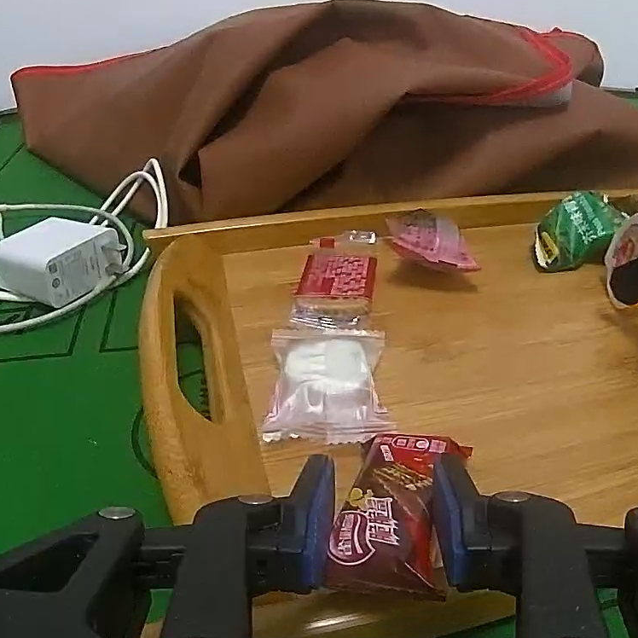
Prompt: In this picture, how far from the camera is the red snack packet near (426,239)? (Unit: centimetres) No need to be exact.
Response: about 32 cm

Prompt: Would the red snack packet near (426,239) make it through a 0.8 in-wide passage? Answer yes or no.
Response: no

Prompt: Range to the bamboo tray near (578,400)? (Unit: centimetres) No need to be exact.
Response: about 25 cm

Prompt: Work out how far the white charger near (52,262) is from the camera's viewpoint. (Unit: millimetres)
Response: about 297 mm

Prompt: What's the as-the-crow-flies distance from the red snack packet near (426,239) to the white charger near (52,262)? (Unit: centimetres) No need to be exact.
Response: about 19 cm

